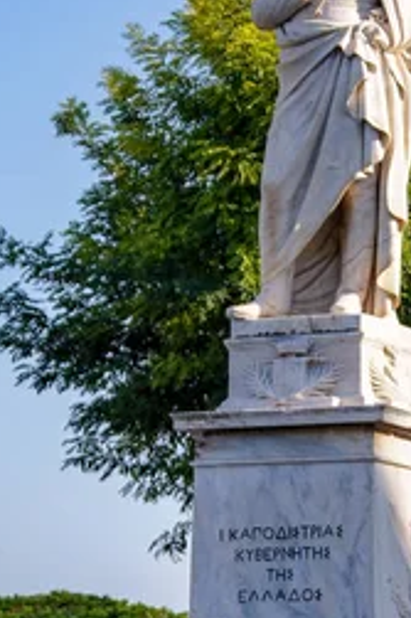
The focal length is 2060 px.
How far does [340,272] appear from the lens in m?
11.0

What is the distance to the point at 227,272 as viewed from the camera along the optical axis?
22.0 metres

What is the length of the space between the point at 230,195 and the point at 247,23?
6.25 feet

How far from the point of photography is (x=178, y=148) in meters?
22.8

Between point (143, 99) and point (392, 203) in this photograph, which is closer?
point (392, 203)

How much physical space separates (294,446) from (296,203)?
143cm

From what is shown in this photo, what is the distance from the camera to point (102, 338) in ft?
78.3

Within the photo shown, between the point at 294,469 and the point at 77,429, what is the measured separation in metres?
14.3

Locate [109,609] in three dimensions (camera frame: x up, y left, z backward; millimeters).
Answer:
(-2395, 767, -16332)

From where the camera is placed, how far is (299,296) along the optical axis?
11.1 m

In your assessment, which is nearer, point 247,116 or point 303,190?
point 303,190

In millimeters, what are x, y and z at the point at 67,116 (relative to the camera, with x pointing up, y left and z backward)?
(2268, 1630, -24520)

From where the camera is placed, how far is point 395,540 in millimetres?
10293

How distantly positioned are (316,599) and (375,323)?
5.05 feet

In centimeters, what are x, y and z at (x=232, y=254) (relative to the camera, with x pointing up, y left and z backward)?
(56, -28, -2132)

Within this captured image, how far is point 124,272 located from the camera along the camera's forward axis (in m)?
23.0

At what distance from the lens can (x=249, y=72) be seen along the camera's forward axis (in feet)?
72.5

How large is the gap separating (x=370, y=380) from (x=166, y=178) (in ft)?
40.3

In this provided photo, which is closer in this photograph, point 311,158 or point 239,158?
point 311,158

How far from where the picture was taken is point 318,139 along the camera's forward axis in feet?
36.1

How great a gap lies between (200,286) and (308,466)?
37.5 ft
